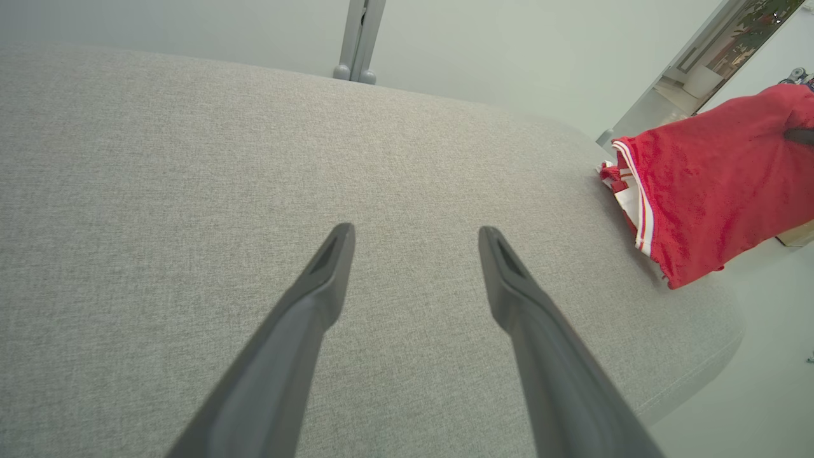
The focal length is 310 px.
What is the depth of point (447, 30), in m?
0.750
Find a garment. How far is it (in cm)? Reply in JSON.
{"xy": [705, 184], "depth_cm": 35.5}
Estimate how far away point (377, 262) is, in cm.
24.2
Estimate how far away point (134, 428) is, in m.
0.143
